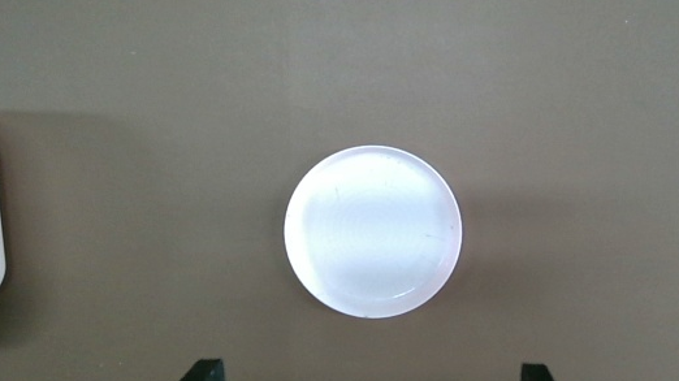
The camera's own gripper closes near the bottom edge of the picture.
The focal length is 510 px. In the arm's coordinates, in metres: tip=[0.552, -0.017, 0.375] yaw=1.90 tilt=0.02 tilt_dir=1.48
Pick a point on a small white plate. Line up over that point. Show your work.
Small white plate: pixel (373, 221)
Where the gripper would land: (391, 204)
Gap right in the image ≈ -0.019 m
Gap up in the image ≈ -0.018 m
Image right, in the arm's axes = (cos(yaw), sin(yaw)) = (cos(1.90), sin(1.90)) = (-0.323, 0.946)
Image up, in the arm's axes = (-sin(yaw), cos(yaw)) = (-0.946, -0.323)
Move = gap right · image right + gap up · image up = -0.019 · (-0.323, 0.946) + (-0.018) · (-0.946, -0.323) = (0.023, -0.012) m
Target = tip + move = (0.552, -0.017) + (0.023, -0.012) = (0.575, -0.029) m
Length of the move = √(0.023² + (-0.012)²) = 0.026 m
Lined up to begin with (within 0.02 m)? 0.026 ≥ 0.02, so no
